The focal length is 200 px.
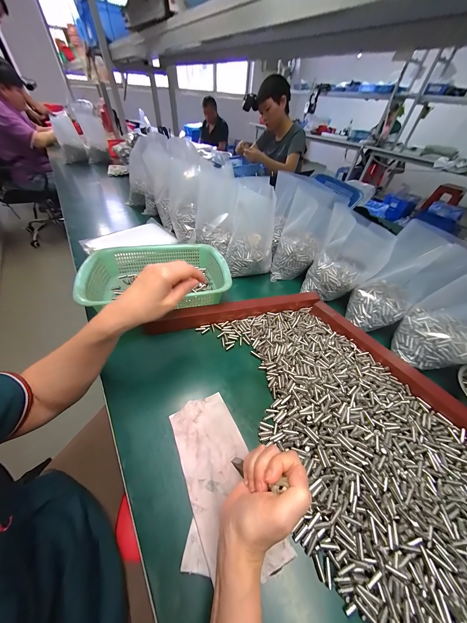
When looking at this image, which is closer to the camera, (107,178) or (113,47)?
(113,47)

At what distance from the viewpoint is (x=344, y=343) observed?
0.40 meters

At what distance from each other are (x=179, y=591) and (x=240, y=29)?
89.0 centimetres

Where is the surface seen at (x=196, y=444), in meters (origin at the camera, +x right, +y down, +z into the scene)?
(-0.052, 0.185, 0.274)

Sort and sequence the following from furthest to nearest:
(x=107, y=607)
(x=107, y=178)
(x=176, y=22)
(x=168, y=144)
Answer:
1. (x=107, y=178)
2. (x=168, y=144)
3. (x=176, y=22)
4. (x=107, y=607)

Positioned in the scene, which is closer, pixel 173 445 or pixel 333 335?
pixel 173 445

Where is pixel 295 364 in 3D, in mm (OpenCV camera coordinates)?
(110, 95, 350)

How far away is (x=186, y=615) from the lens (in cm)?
18.3

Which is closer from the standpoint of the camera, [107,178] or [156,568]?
[156,568]

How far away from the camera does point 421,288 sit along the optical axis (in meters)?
0.37

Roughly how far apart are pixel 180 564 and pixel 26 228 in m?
2.85

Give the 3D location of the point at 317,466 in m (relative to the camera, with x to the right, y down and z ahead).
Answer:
(0.110, 0.203, 0.257)

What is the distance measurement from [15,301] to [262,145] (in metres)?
2.21

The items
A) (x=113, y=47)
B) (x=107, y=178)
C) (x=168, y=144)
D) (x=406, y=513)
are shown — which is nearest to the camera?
(x=406, y=513)

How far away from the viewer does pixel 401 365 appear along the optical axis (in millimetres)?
369

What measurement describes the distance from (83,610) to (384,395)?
49.5 cm

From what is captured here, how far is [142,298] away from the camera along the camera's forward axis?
23.9cm

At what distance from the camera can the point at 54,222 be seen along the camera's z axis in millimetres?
1921

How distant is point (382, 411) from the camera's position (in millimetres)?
315

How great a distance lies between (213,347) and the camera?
0.39 m

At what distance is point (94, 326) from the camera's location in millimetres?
240

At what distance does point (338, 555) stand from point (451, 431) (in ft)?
0.83

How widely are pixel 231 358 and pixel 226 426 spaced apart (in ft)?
0.39
